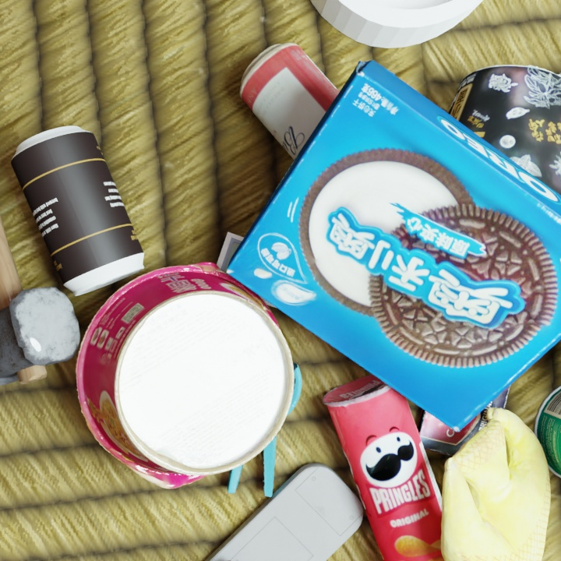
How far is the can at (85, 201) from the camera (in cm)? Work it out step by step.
Opposite edges: (43, 131), (109, 285)
Physical span ≈ 14.0 cm
Apparent span = √((109 - 43)² + (285 - 131)²) = 168 px
Focal length ≈ 710 px
Depth = focal length · physical span / apparent span = 710 · 14.0 / 168 = 59.2 cm
